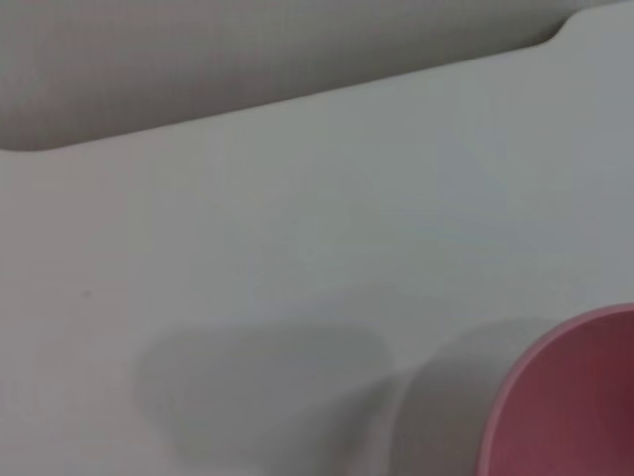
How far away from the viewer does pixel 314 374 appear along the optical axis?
0.254 m

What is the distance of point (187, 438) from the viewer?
235 mm

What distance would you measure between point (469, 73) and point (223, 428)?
0.258 metres

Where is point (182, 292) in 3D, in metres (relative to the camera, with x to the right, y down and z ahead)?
(-0.057, 0.023, 0.270)

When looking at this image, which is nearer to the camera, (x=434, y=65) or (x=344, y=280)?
(x=344, y=280)

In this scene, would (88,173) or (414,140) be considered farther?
(414,140)

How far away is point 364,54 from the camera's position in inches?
14.63

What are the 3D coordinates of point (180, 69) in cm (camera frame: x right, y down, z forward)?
(-7.0, -9.2, 32.7)

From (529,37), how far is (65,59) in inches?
11.95

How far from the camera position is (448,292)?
28.3cm

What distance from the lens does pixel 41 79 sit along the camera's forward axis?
0.980 feet

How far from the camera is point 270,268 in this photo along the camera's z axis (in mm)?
281

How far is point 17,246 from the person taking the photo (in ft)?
0.901

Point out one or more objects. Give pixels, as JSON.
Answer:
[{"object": "pink bowl", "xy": [575, 402]}]

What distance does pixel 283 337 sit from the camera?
0.860ft

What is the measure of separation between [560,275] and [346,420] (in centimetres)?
13.0

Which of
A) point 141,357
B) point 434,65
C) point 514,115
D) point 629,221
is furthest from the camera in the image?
point 434,65
